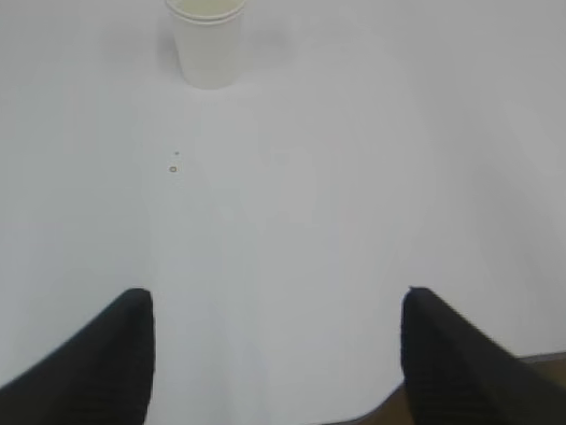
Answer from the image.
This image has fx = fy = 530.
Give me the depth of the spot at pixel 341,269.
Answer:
39.8 cm
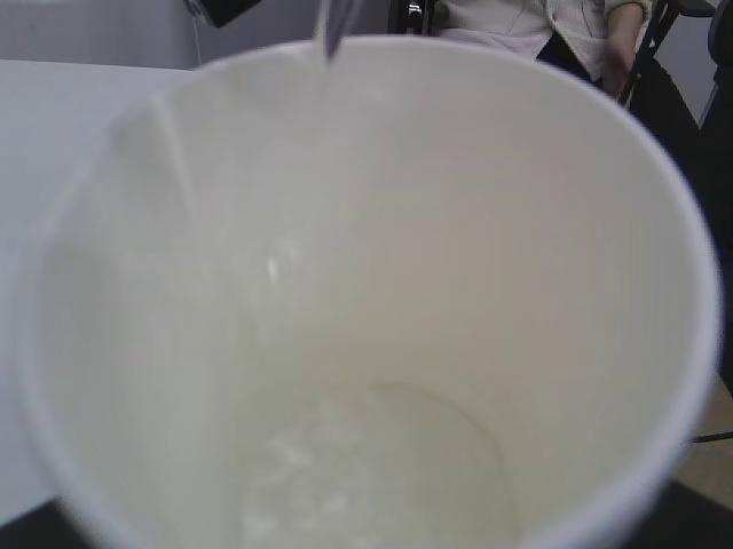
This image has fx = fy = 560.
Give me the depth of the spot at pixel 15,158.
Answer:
42.8 cm
